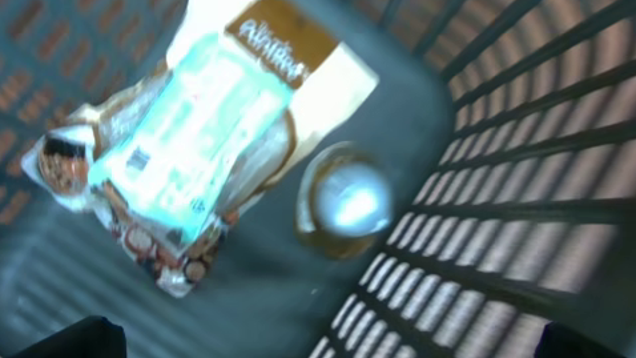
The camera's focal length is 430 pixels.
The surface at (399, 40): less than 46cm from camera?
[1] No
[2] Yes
[2] Yes
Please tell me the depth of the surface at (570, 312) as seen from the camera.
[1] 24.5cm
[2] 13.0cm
[2] 13.0cm
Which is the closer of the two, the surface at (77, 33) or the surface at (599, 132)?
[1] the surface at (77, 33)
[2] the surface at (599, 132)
[2] the surface at (599, 132)
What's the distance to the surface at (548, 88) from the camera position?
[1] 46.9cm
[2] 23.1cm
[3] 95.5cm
[2] 23.1cm
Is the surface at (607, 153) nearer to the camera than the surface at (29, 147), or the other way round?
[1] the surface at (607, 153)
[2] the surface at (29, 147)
[1] the surface at (607, 153)
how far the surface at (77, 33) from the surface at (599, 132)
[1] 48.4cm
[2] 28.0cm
[2] 28.0cm
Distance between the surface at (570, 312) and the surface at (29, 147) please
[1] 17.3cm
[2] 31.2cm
[2] 31.2cm
